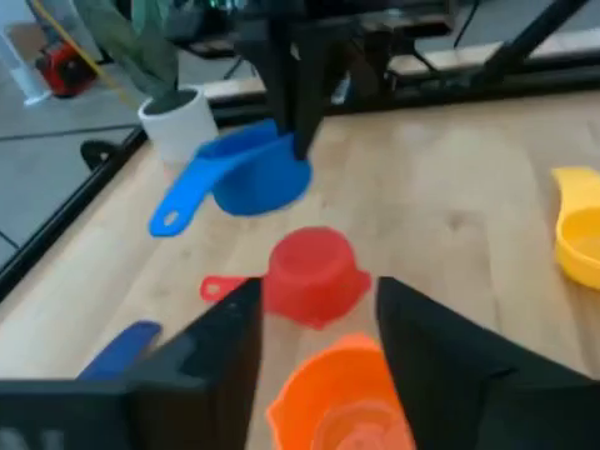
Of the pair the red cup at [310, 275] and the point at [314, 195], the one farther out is the point at [314, 195].
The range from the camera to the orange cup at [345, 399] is 263 millimeters.
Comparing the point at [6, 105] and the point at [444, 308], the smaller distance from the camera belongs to the point at [444, 308].
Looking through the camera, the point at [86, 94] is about 3841 millimeters away.
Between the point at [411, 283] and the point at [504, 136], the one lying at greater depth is the point at [504, 136].
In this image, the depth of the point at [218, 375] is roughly 61 millimeters.
